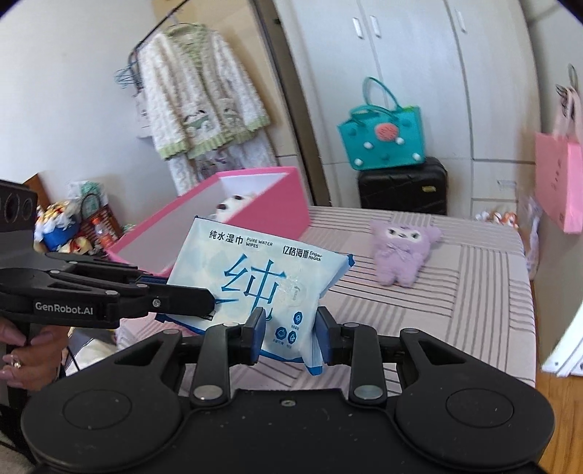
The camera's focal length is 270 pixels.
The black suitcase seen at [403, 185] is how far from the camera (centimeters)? ~90.5 cm
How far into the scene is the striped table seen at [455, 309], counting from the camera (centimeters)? ~25.4 cm
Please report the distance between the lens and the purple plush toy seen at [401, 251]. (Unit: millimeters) ~312 mm
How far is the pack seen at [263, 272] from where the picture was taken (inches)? ~6.5 in
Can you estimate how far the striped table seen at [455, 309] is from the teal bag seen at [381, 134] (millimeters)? ~783 mm
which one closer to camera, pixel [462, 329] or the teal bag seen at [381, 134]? pixel [462, 329]
